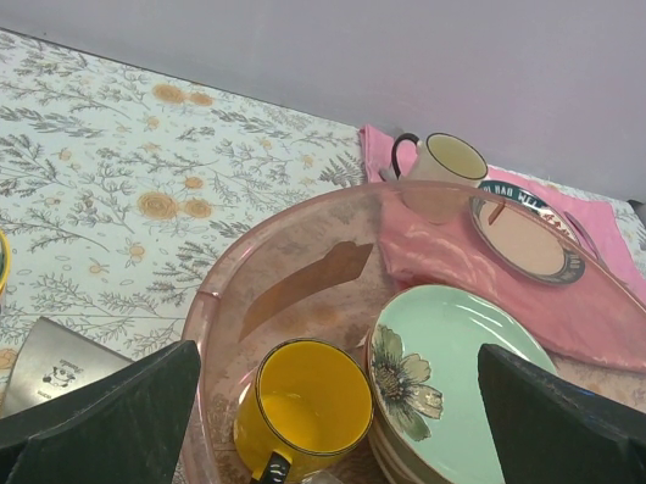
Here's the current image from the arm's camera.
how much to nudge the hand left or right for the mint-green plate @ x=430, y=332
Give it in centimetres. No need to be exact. Around 8 centimetres right.
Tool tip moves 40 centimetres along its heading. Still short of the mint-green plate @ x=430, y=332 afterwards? No
